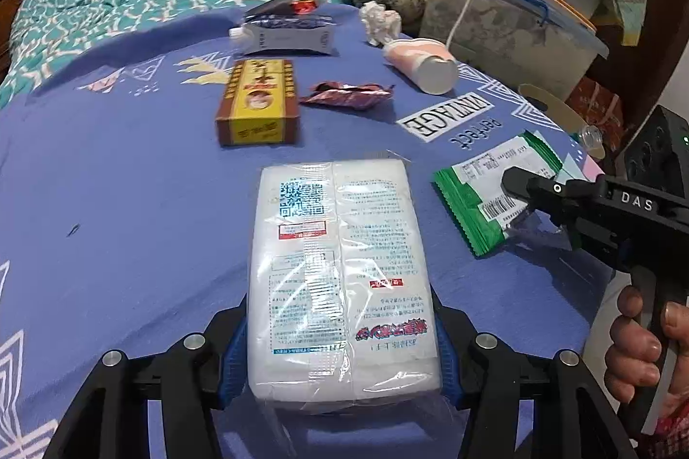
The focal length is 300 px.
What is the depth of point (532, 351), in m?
0.137
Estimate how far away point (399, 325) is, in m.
0.086
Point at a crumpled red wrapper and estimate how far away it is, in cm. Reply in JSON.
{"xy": [347, 96], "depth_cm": 24.4}
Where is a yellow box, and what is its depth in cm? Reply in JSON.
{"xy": [258, 103], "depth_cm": 20.2}
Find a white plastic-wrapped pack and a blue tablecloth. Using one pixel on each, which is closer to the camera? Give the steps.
White plastic-wrapped pack: at (339, 270), depth ~ 9.6 cm
Blue tablecloth: at (107, 202), depth ~ 15.5 cm
Compare the depths: 9.6 < 15.5
Answer: white plastic-wrapped pack
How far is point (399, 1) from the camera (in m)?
0.566
